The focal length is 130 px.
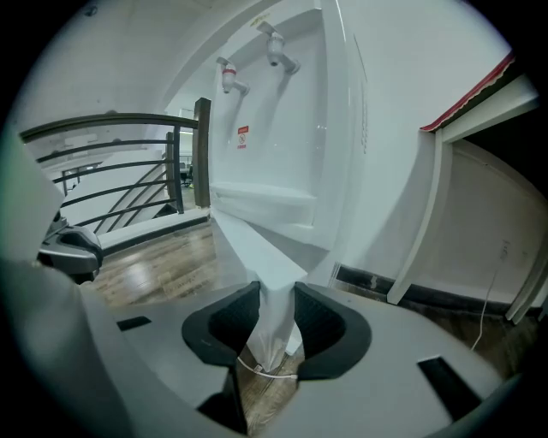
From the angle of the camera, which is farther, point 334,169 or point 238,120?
point 238,120

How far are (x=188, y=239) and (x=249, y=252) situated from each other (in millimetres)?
1020

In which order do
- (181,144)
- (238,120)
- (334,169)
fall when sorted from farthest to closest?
(181,144)
(238,120)
(334,169)

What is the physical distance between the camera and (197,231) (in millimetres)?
1034

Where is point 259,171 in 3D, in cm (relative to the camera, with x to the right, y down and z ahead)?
(-3.1, -8.5, 21.2)

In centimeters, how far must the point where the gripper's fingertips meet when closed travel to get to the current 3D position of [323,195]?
10.1

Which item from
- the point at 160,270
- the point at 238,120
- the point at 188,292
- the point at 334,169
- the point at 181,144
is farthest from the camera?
the point at 181,144

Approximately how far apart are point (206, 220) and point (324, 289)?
4.574 feet

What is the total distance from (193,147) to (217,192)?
4.337ft

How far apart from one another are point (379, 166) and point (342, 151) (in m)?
0.450

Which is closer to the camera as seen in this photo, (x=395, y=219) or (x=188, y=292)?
(x=395, y=219)

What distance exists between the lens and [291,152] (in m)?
0.167

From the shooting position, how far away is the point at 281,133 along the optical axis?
16.9 cm

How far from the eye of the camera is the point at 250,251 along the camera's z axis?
0.137 meters

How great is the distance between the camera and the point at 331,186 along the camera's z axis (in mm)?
124

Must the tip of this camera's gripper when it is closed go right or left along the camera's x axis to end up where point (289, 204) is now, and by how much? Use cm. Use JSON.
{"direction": "right", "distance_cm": 2.2}

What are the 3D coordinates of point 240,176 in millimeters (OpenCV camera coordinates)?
(-74, -88, 244)

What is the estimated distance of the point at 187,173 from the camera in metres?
2.955

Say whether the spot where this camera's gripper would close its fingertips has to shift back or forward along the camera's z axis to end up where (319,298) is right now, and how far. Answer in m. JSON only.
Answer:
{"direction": "back", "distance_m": 0.027}

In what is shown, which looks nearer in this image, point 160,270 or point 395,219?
point 395,219

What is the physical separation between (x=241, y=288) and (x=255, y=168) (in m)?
0.191

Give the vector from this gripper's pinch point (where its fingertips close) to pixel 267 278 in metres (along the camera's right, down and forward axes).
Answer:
(-0.002, -0.002, 0.002)

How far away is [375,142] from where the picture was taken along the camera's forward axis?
37.5 centimetres

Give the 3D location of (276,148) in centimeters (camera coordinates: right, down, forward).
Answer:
(-0.1, -10.9, 18.0)

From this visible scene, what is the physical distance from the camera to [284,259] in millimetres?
128

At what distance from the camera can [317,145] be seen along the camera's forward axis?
5.52 inches

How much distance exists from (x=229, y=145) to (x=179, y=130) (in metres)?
1.177
